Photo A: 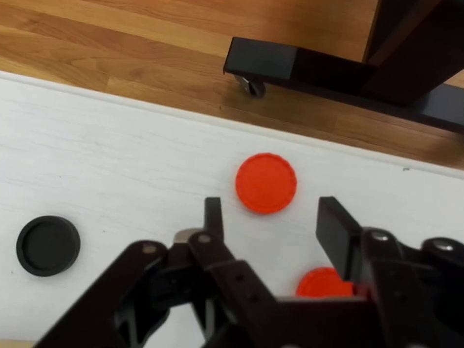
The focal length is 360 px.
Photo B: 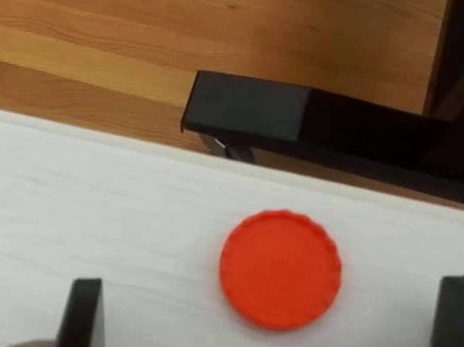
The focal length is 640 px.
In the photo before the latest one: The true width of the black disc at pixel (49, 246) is three centimetres.
